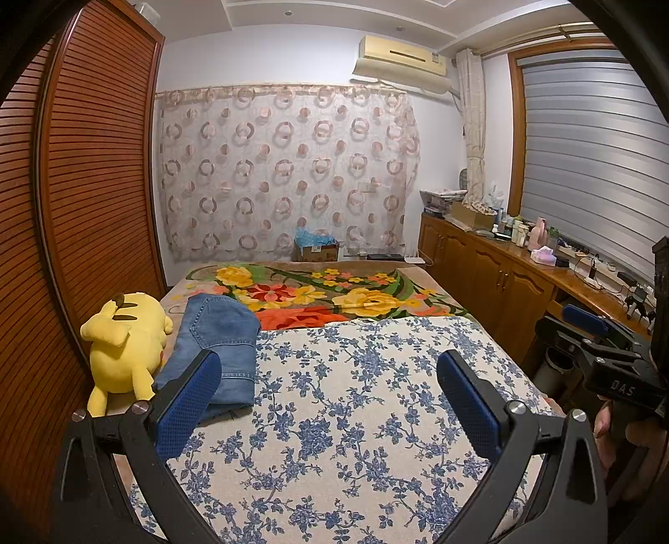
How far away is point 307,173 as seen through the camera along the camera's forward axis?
190.6 cm

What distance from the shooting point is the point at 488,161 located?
1683 mm

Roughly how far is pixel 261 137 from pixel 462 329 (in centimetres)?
189.7

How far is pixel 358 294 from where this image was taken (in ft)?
4.039

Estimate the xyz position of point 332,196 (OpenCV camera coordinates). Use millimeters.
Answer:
(47, -682, 2008)

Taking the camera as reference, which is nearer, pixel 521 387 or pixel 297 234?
pixel 521 387

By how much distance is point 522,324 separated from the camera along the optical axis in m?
1.147

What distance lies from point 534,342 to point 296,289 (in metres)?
1.346

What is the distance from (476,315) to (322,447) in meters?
1.625

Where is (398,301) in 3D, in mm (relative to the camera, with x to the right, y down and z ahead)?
(335, 93, 1175)

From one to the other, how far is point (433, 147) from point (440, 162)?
0.155 meters

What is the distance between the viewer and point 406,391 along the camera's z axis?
38.0 cm

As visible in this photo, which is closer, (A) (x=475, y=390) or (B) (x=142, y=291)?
(A) (x=475, y=390)

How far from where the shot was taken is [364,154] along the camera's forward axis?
190.4 cm

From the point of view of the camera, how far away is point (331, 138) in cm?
181.8

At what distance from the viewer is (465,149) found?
1.962m

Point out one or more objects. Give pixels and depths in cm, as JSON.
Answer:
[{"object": "blue-flowered cloth", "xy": [356, 397], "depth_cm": 37.1}, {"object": "yellow plush toy", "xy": [121, 342], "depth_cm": 46.7}, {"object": "jeans", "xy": [218, 339], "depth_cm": 42.0}]

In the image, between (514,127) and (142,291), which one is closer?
(142,291)
